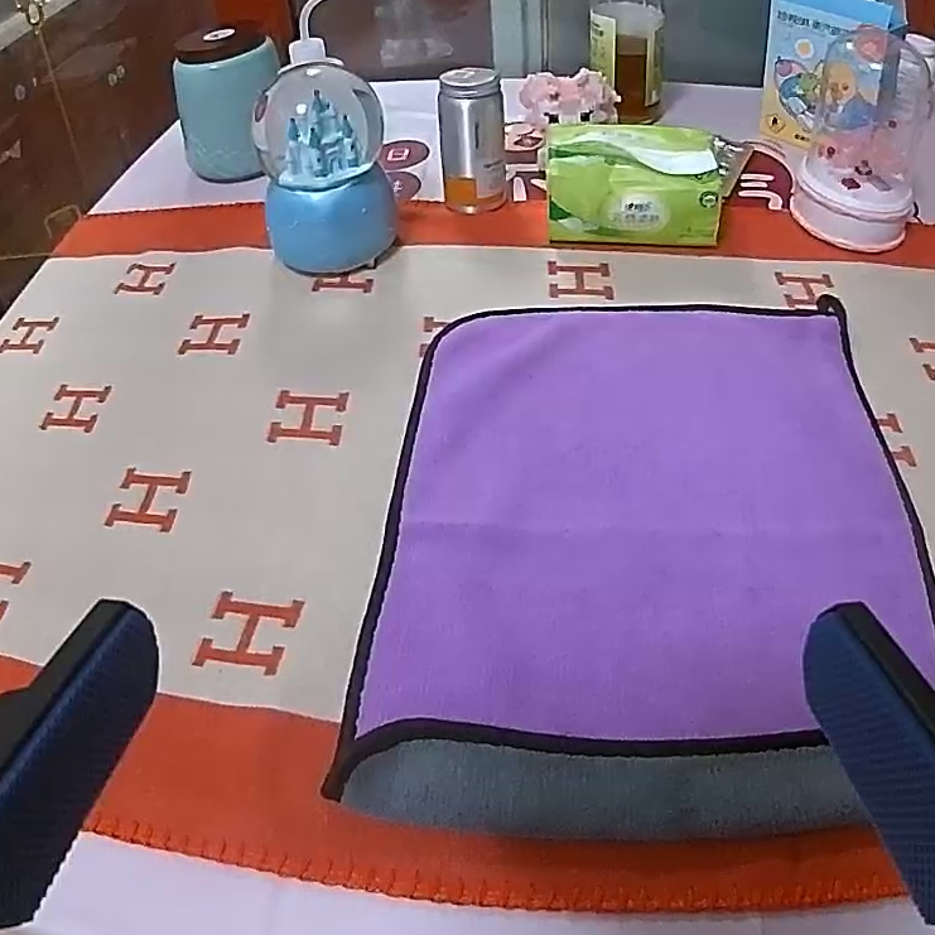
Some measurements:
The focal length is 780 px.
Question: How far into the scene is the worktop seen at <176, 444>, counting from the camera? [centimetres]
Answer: approximately 45.9 cm

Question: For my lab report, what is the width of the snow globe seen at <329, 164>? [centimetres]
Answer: approximately 8.3 cm

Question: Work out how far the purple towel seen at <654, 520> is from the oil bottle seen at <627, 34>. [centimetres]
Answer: approximately 50.2 cm

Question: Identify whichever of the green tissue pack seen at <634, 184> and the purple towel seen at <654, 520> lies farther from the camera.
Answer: the green tissue pack

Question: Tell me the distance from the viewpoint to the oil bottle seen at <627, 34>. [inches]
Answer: approximately 26.8 in

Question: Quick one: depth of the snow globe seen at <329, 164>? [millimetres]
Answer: approximately 543 mm

